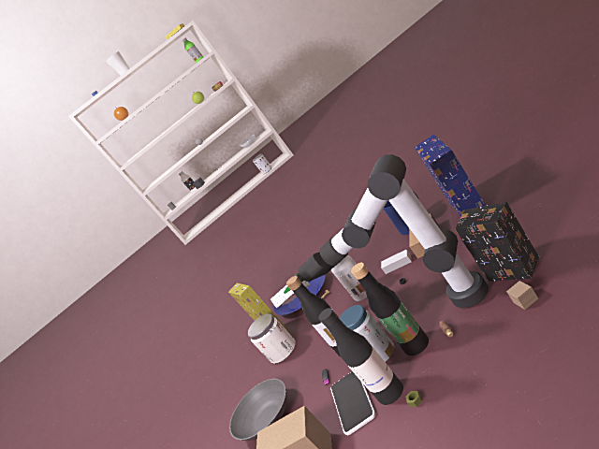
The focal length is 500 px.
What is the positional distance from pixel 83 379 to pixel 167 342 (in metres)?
0.573

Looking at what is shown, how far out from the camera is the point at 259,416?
120.0cm

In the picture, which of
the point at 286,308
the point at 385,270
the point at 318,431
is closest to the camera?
the point at 318,431

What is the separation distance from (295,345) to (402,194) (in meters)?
0.595

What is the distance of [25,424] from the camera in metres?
2.241

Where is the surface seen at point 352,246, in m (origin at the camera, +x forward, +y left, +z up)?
(1.122, -0.119, -0.050)

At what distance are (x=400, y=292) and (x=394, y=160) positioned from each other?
41.7cm

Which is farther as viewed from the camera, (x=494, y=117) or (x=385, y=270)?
(x=494, y=117)

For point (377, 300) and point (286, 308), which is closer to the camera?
point (377, 300)

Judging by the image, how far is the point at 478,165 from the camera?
152.0 cm

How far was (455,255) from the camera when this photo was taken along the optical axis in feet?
3.313

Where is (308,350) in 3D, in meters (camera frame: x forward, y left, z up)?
(1.302, -0.023, -0.330)

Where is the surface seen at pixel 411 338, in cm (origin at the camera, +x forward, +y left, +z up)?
(102.2, -23.0, -23.4)

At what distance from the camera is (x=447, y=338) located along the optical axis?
3.350 feet

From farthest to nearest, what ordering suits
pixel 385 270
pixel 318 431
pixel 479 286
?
pixel 385 270, pixel 479 286, pixel 318 431

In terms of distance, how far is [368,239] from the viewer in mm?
1095

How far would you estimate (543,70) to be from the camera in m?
1.775

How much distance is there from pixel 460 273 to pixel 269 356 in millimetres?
571

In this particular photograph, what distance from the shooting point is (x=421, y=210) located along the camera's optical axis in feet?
3.226

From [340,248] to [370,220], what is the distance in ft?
0.386

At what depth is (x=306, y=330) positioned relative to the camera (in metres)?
1.384

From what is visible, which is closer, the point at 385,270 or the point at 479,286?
the point at 479,286

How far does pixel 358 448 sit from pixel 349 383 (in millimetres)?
168
